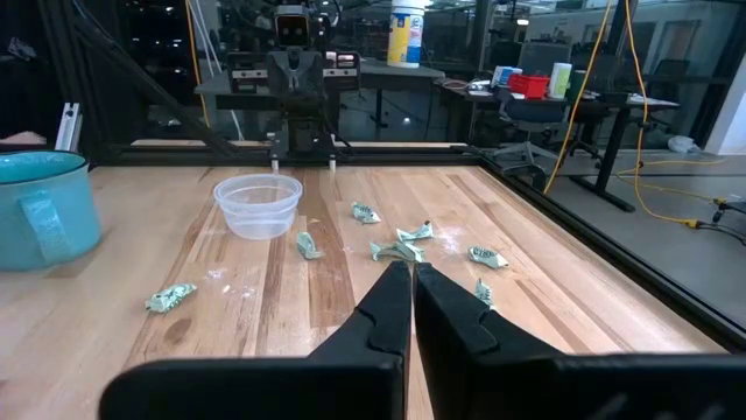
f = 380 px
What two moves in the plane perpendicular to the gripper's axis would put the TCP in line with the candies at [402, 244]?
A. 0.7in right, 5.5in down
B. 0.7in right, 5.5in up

A.

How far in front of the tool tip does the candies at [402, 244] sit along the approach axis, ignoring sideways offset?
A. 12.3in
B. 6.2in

A.

